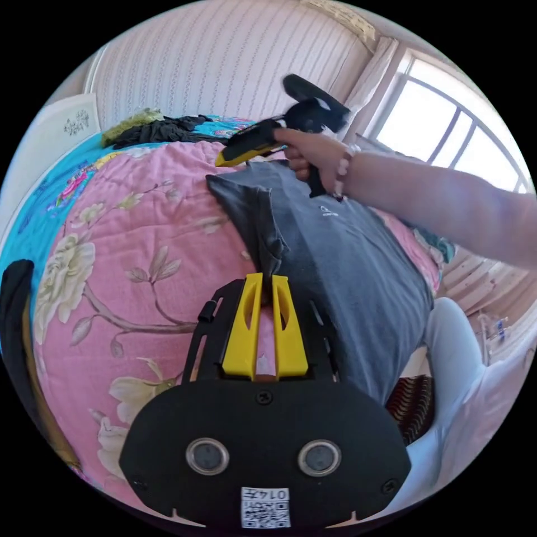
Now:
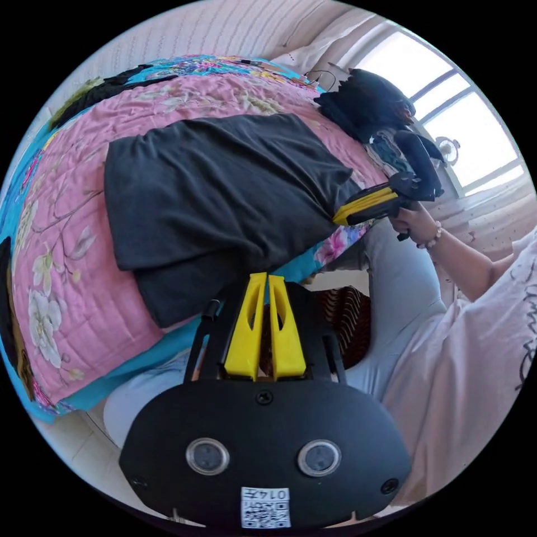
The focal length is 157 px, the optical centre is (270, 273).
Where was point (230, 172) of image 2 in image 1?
[380, 294]
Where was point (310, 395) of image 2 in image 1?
on the gripper
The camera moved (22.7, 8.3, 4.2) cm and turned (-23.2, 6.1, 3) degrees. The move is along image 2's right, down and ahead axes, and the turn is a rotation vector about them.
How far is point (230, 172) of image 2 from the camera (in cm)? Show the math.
Same point in image 1: (380, 294)
Lens distortion: too large to triangulate
Estimated depth ~ 20.7 cm
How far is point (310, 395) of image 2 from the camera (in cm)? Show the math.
Same point in image 1: it moves with the camera, so can't triangulate
Estimated depth ~ 4.5 cm
